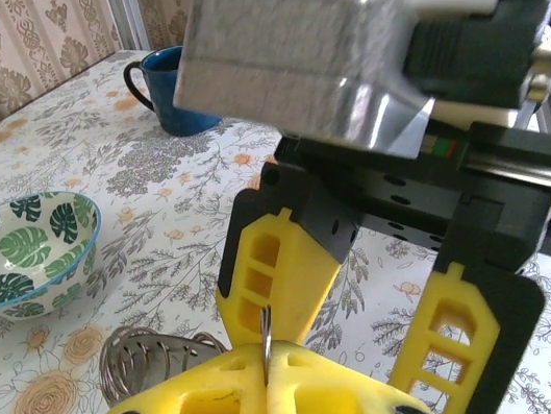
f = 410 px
Q1. Looking at this photo, what's the depth of the spot at (349,124)?
A1. Roughly 63 mm.

Q2. The spot at (146,13) to the spot at (213,102), how far?
A2. roughly 849 mm

Q3. Distance from camera to the spot at (213,102): does it exceed 50 mm? (yes/no)
A3. yes

